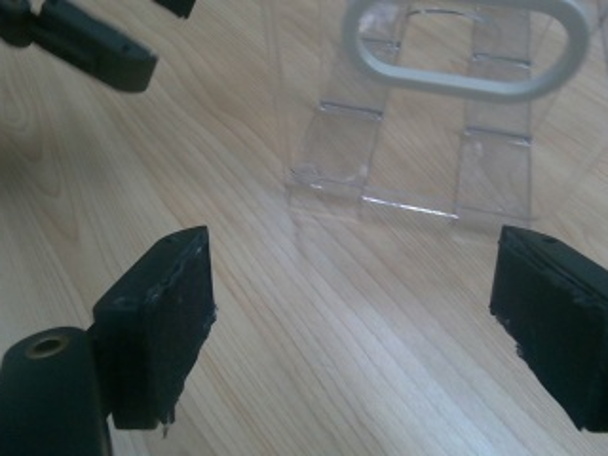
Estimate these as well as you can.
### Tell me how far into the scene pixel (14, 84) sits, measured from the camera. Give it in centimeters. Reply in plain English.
Looks like 33.0 cm.

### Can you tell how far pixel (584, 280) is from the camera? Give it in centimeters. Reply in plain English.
I'd estimate 7.2 cm.

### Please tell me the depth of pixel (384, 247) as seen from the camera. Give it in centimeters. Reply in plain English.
Around 22.9 cm.

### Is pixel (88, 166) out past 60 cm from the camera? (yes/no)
no

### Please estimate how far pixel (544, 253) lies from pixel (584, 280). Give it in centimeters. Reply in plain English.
Just about 1.1 cm.

